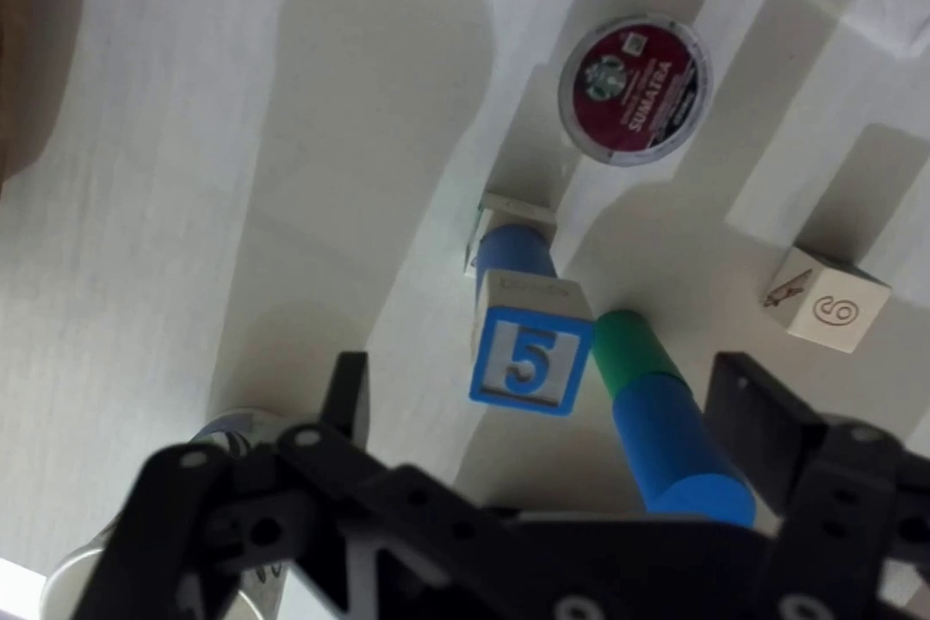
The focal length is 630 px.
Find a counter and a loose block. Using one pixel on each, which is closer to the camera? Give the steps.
Counter: at (336, 172), depth ≈ 27.4 cm
Loose block: at (828, 300), depth ≈ 24.8 cm
Compare the depths: 24.8 < 27.4
Answer: loose block
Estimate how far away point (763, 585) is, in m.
0.073
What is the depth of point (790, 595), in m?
0.072
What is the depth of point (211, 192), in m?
0.282
